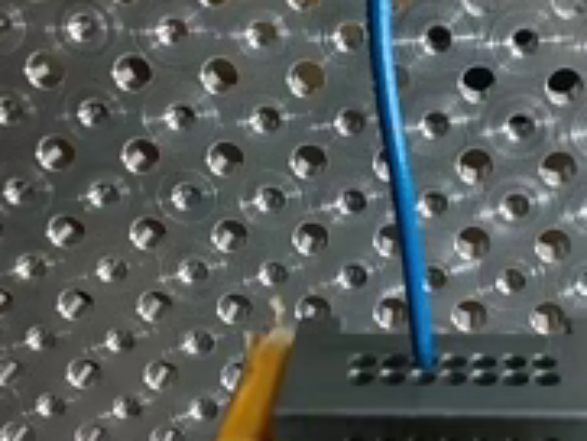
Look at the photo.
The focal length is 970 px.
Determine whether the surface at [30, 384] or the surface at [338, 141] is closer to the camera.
Closer: the surface at [338, 141]
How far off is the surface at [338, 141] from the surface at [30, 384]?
Approximately 107 millimeters.
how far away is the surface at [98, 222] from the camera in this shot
The surface at [98, 222] sits about 250 millimeters away.
